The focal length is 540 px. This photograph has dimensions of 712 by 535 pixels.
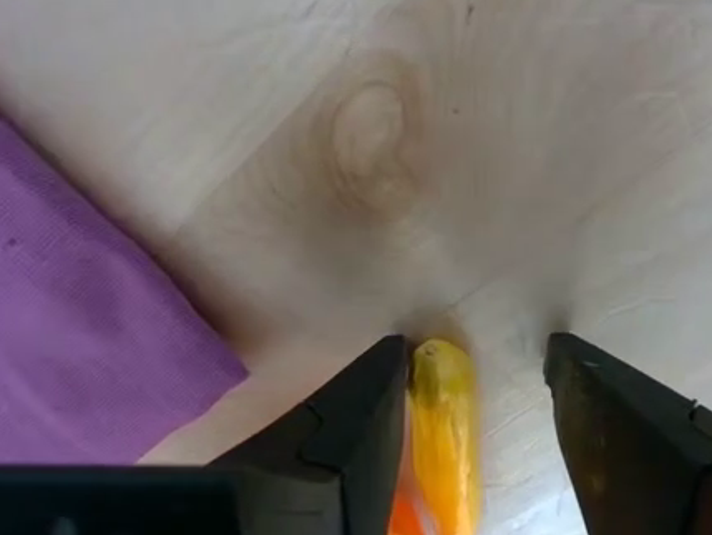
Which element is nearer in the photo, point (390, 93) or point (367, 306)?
point (390, 93)

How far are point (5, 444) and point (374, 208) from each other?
0.10 m

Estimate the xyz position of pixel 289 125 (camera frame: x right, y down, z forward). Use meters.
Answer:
(-0.011, -0.024, 0.092)

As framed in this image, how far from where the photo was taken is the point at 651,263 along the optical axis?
9.5 centimetres

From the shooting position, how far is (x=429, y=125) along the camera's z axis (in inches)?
3.48

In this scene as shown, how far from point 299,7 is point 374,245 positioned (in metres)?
0.04

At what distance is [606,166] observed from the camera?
0.09 meters

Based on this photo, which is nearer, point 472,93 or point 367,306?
point 472,93

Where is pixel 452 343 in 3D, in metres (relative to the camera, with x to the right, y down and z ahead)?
(0.020, 0.015, 0.109)

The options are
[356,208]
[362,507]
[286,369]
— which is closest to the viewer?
[362,507]

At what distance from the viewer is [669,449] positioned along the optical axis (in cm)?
5.7

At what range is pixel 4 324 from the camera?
0.11 meters

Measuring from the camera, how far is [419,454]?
0.11 metres

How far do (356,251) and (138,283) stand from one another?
41mm

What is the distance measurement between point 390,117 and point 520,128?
0.071ft

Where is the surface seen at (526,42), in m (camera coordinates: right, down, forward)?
(0.026, -0.035, 0.080)

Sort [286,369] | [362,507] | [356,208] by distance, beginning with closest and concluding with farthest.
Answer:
[362,507], [356,208], [286,369]

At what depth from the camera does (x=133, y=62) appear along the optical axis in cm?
9.0

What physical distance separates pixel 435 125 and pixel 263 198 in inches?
1.32

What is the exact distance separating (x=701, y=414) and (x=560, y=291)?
0.04 m

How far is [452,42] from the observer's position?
0.08 m

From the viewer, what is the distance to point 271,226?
101 mm
